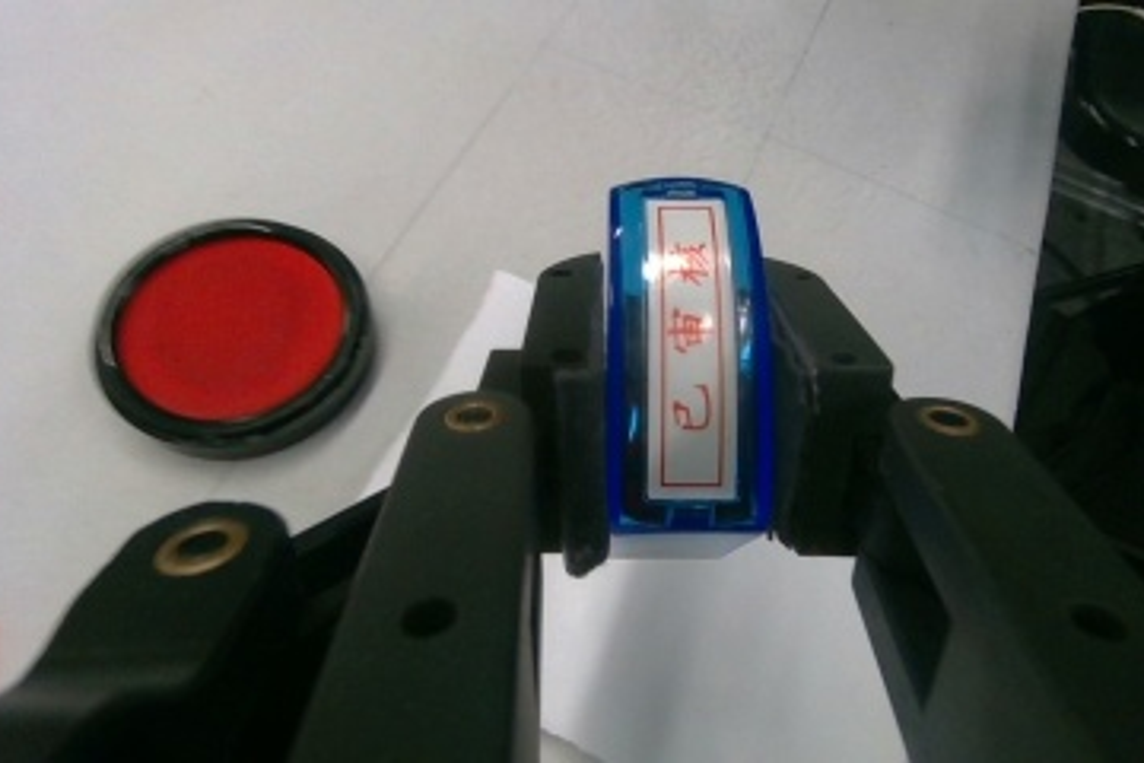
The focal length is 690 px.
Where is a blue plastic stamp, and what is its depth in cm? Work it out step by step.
Position in the image: (687, 338)
Edges: (689, 179), (689, 532)
Apparent size = 532 − 179 = 353 px
Physical size ≈ 5.4 cm
Depth = focal length × physical size ÷ apparent size = 690 × 5.4 ÷ 353 = 10.6 cm
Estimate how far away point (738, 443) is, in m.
0.10
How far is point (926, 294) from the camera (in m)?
0.23
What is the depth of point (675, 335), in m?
0.10
